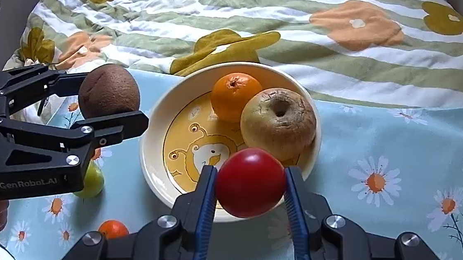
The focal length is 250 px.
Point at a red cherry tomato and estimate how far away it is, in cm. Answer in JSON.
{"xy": [251, 183], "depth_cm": 10.0}
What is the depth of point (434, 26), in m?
0.63
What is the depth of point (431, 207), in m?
0.21
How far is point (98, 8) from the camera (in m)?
0.93
